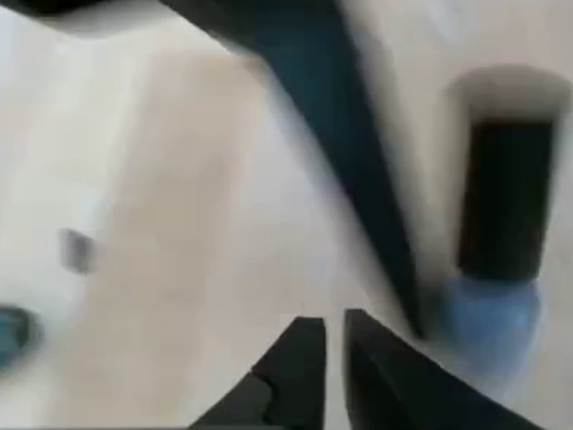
the point at (156, 58) z distance from camera	218 mm
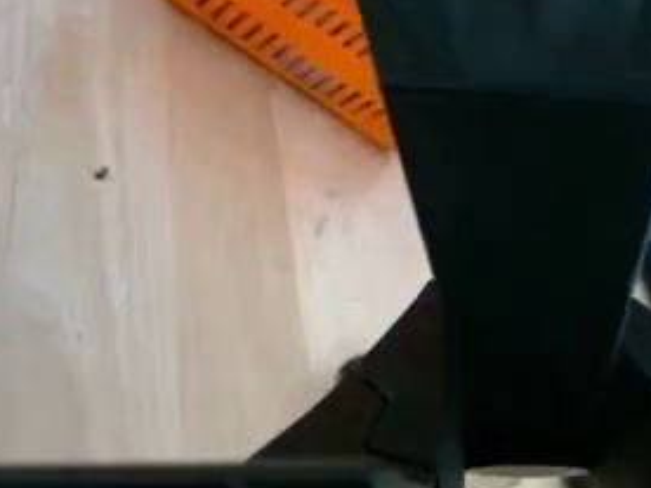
the point at (291, 413) z distance from camera	234 mm
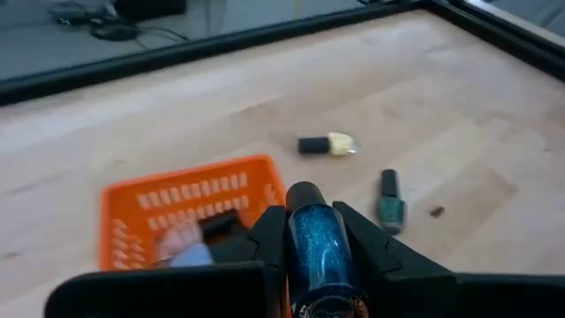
the point at (31, 187) z distance from camera	235 mm
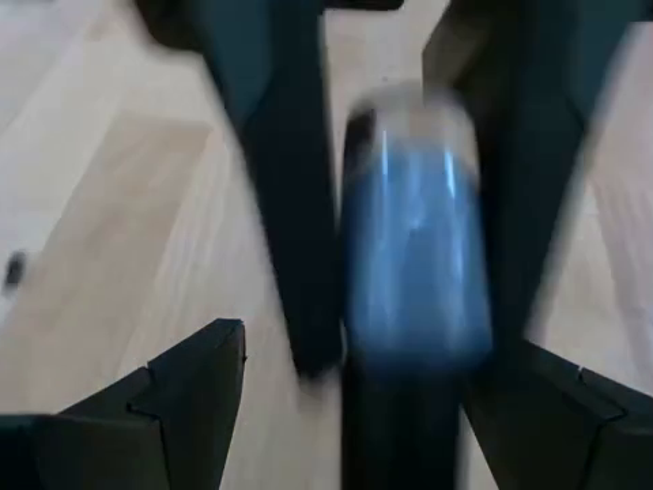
the point at (550, 365) z distance from camera	78 mm
